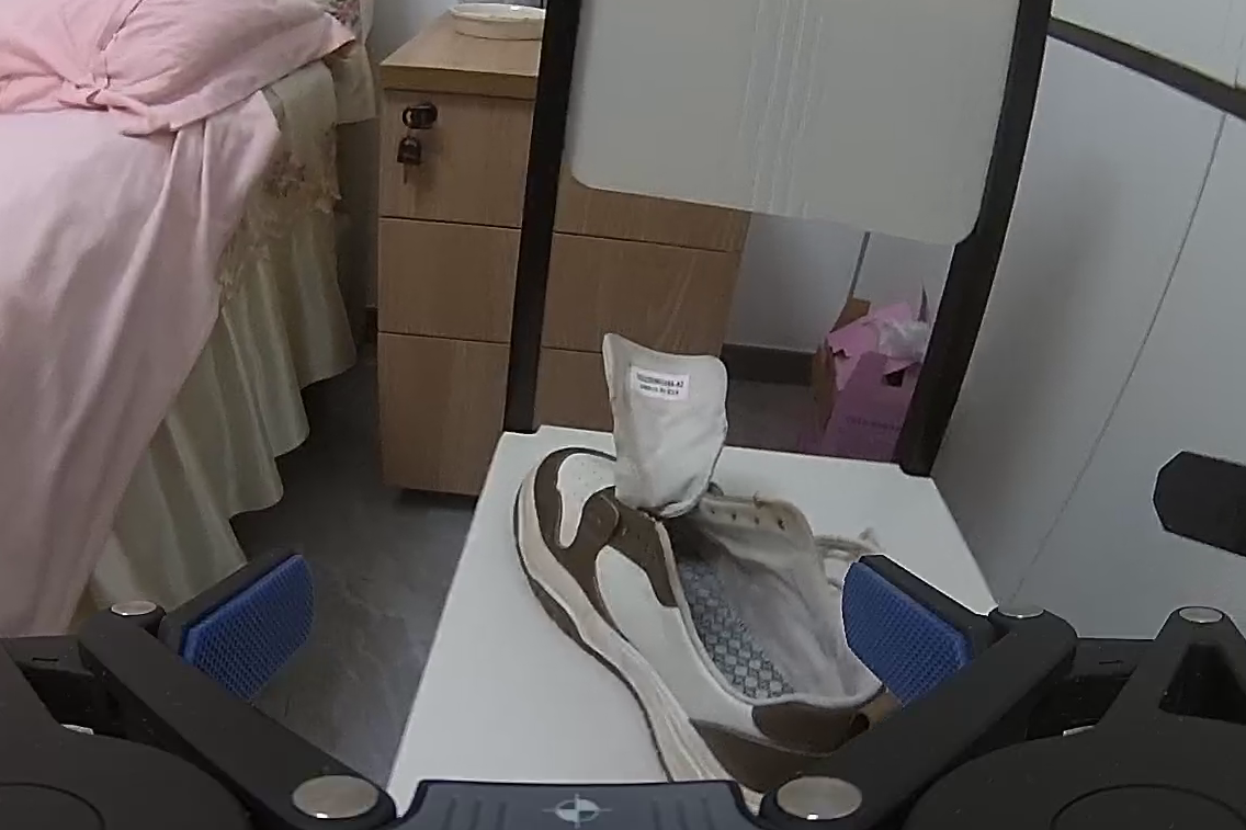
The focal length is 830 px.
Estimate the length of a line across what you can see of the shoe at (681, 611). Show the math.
Physical span ≈ 12.7 cm
Opposite edges: (608, 666), (806, 519)
Span in the image = √((806 − 608)² + (666 − 519)²) = 247 px
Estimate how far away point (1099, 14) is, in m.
0.68
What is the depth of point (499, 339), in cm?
95.9
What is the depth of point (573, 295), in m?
0.93
